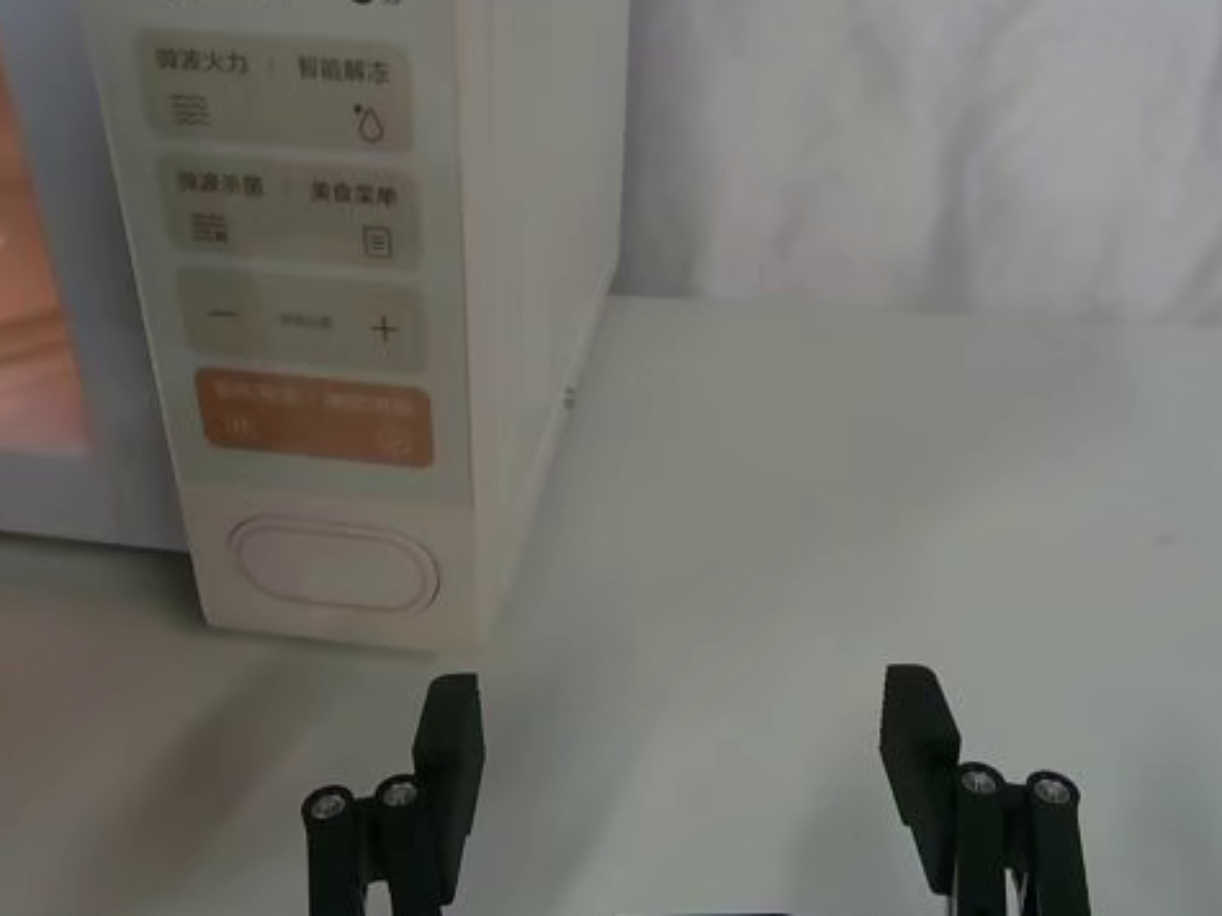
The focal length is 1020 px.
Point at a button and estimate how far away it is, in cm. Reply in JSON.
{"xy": [333, 569], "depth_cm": 26.8}
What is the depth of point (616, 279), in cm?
59.4
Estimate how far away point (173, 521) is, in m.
0.299
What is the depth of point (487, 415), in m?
0.247
